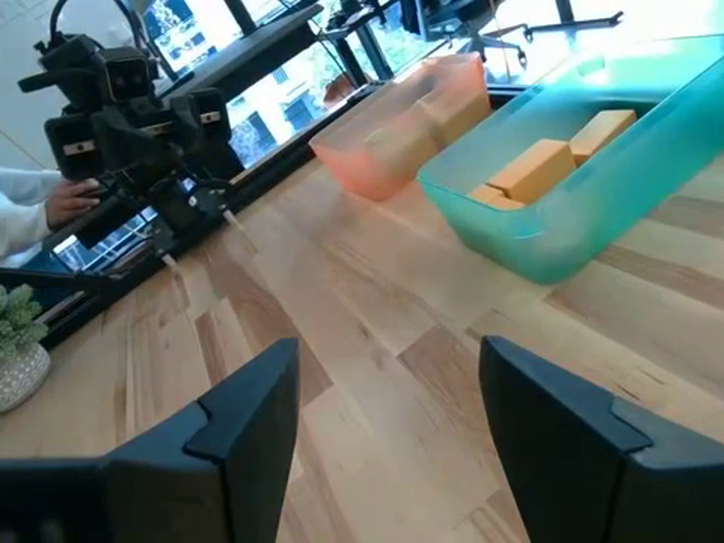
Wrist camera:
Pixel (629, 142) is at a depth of 287 millimetres.
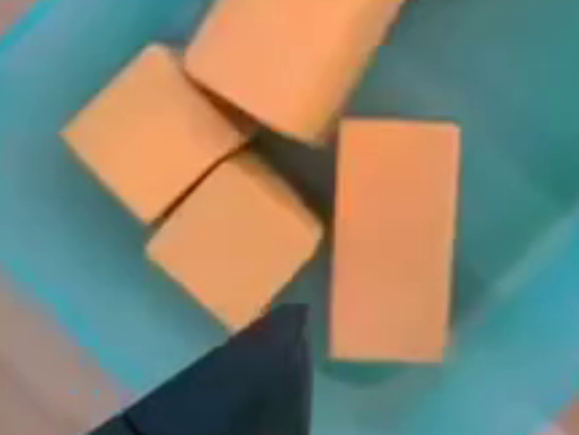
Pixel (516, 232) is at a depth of 228 millimetres.
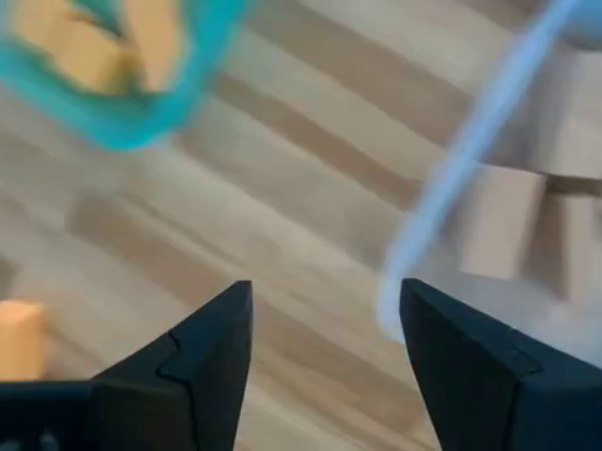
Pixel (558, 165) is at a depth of 221 millimetres.
